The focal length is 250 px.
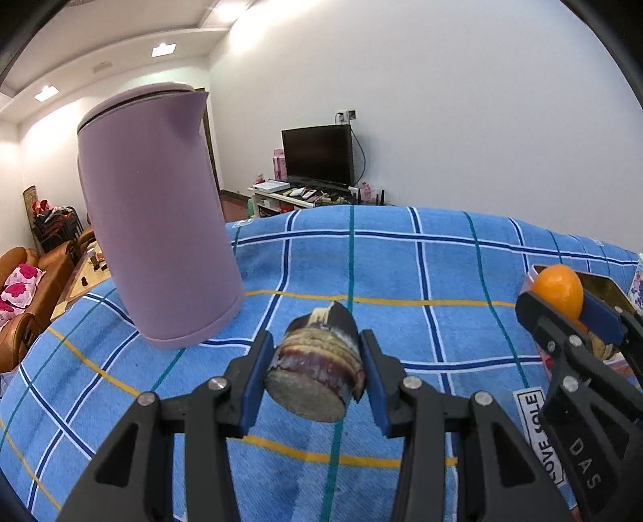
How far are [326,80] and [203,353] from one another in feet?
6.732

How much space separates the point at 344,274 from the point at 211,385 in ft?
0.684

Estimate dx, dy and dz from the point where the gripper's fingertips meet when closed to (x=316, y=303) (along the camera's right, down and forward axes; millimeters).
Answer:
(2, -6, 118)

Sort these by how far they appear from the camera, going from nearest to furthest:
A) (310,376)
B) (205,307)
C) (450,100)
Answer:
(310,376), (205,307), (450,100)

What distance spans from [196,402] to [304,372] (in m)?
0.040

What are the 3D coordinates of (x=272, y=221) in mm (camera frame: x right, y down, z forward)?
(-56, -71, 318)

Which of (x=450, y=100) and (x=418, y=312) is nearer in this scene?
(x=418, y=312)

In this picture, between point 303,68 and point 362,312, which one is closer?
point 362,312

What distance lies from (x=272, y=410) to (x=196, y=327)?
109 millimetres

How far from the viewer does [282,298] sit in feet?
0.848

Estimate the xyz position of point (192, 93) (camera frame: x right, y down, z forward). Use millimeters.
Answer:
(-92, -136, 130)

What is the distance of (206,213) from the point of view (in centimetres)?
19.5

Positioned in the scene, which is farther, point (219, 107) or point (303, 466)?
point (219, 107)

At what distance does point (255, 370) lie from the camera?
86 mm

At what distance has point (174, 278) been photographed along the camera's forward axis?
0.183 meters

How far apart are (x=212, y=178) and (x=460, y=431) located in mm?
255

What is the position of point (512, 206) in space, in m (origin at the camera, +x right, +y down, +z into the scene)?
(1.038, -0.356, 0.944)

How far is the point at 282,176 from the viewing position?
224.2cm

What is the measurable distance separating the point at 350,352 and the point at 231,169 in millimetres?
3979

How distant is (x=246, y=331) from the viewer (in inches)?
8.63

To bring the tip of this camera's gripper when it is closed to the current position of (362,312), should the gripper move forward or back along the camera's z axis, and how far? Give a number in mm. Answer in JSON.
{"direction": "forward", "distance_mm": 101}

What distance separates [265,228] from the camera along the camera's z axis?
0.315 meters

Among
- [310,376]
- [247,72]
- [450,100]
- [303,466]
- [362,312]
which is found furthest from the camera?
[247,72]

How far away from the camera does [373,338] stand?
107mm

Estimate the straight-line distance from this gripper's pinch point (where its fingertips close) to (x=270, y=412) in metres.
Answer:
0.072

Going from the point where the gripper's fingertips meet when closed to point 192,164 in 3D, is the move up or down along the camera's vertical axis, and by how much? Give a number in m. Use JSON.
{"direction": "up", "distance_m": 0.125}

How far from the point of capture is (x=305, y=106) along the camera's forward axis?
178.0 centimetres
